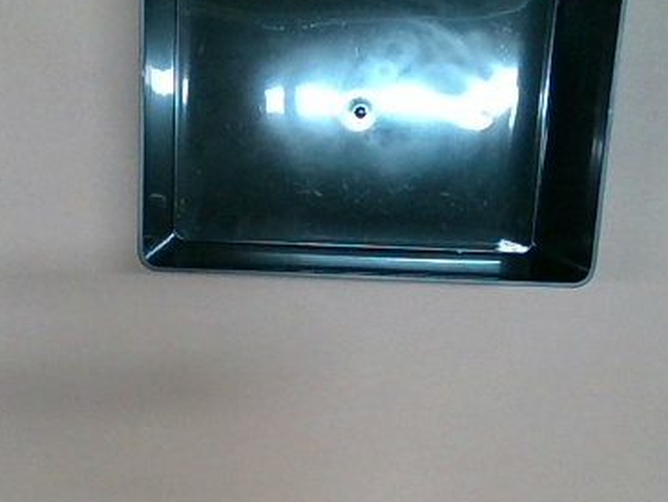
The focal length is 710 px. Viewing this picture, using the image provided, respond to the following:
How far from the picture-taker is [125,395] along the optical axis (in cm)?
60.1

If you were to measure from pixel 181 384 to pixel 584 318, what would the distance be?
1.154 feet

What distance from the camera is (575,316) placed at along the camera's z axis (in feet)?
2.038

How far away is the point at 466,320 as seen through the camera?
615mm

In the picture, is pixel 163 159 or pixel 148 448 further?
pixel 148 448

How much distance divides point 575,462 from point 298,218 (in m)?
0.329

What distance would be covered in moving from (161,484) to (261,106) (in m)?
0.342

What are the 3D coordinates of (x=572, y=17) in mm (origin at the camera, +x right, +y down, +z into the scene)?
(181, -179, 572)

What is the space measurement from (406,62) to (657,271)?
10.85 inches

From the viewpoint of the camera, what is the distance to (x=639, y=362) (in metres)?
0.630

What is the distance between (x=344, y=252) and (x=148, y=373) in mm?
199

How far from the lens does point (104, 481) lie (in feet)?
1.997

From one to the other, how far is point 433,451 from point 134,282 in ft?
0.990

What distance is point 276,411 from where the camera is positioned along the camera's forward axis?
24.10 inches

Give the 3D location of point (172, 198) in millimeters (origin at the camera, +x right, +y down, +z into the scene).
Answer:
(-134, -44, 580)

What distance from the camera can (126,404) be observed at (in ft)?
1.974

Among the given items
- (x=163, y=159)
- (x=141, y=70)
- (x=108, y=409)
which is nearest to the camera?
(x=141, y=70)

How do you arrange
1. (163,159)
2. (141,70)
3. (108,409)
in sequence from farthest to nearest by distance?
(108,409) → (163,159) → (141,70)

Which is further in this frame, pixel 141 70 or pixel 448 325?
pixel 448 325

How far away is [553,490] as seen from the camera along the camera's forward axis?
0.639 metres

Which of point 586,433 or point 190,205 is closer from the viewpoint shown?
point 190,205

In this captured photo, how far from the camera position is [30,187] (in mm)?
574

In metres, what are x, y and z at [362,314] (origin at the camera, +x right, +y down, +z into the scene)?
(0.023, 0.055, 0.607)
